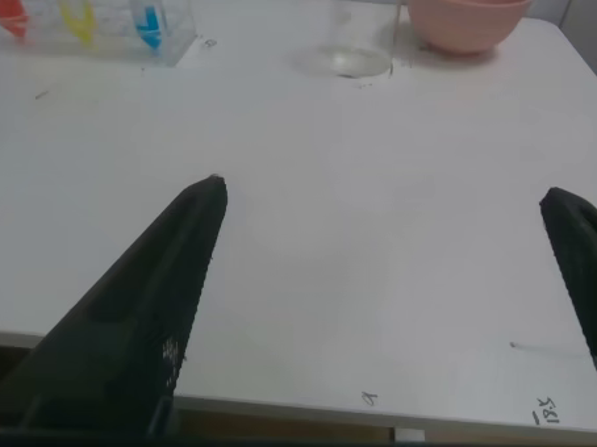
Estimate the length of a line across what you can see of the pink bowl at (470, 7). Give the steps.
Actual size ~ 12.6 cm
Edge pixels: (409, 14), (524, 14)
Size in pixels = 524 - 409 = 115 px
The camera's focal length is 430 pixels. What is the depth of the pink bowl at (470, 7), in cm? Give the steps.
Distance = focal length * actual size / size in pixels = 430 * 12.6 / 115 = 47.1 cm
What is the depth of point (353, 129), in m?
0.388
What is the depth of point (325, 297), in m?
0.257
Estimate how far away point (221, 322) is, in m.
0.241
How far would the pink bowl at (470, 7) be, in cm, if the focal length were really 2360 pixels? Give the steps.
Distance = focal length * actual size / size in pixels = 2360 * 12.6 / 115 = 258.6 cm
